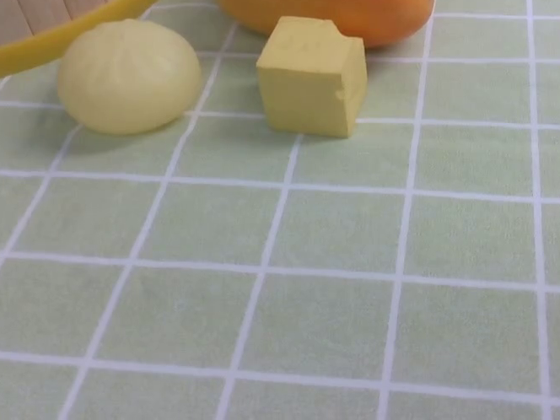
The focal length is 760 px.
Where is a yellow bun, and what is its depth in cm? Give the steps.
Location: (130, 81)
Endpoints: (57, 87), (199, 66)
Span in pixels = √((199 - 57)² + (87 - 66)²) = 144 px
Physical span ≈ 5.7 cm
Depth = focal length × physical span / span in pixels = 760 × 5.7 / 144 = 30.1 cm
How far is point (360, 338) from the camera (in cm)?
24.8
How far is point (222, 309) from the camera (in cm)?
26.1
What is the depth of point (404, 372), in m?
0.24
